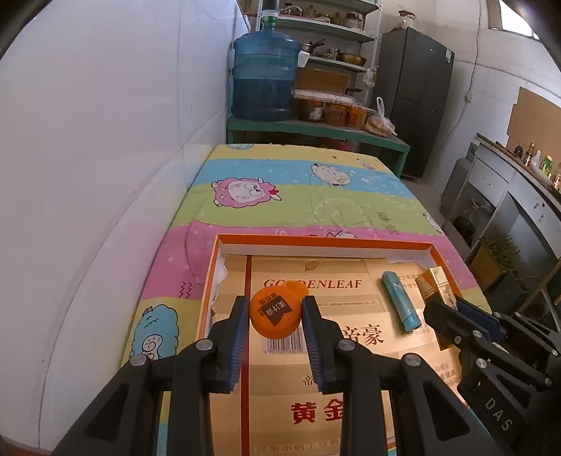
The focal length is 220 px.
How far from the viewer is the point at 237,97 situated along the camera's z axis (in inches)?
30.89

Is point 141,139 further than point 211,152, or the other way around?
point 211,152

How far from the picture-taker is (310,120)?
868mm

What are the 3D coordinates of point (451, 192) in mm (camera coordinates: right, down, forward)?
(1310, -298, 1324)

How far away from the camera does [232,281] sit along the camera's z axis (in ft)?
0.761

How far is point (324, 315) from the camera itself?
0.676 feet

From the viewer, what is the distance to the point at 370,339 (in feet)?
0.614

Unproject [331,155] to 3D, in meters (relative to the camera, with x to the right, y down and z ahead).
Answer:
(0.141, -0.205, 0.590)

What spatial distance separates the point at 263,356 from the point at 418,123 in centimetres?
216.9

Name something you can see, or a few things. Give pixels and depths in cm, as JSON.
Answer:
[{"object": "orange round lid", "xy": [275, 314], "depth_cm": 11.4}]

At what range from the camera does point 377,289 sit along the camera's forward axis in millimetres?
240

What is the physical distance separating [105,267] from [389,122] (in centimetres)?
111.1

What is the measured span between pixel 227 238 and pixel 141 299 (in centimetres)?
12.3

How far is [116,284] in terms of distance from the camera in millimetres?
170

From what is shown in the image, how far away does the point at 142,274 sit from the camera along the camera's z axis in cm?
22.5

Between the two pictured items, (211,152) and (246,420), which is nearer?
(246,420)

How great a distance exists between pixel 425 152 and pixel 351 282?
2.177m

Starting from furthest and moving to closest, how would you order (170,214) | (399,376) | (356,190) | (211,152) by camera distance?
(211,152) > (356,190) > (170,214) > (399,376)
